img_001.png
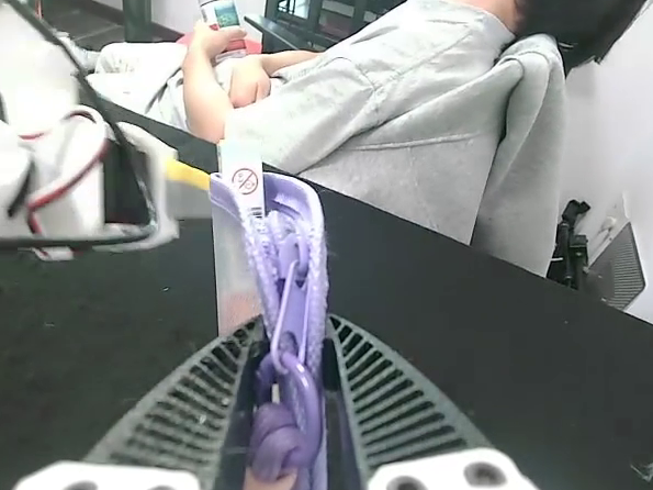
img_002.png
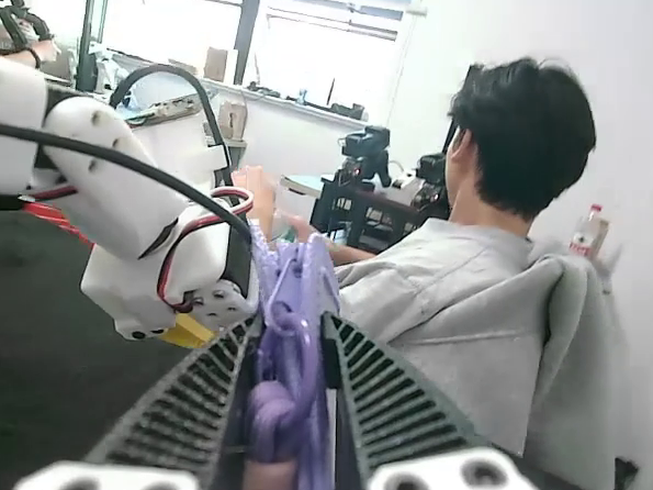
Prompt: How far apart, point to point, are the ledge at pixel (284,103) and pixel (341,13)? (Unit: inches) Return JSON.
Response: {"estimate_in": 25.2}

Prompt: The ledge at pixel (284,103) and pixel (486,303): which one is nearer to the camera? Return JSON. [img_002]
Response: {"estimate": "pixel (486,303)"}

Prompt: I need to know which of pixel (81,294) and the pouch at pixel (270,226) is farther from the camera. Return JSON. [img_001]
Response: {"estimate": "pixel (81,294)"}

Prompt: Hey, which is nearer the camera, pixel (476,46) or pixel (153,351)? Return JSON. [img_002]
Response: {"estimate": "pixel (153,351)"}

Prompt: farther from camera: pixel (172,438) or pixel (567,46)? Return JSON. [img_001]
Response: {"estimate": "pixel (567,46)"}

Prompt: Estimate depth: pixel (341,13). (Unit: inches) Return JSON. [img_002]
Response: {"estimate_in": 118.0}

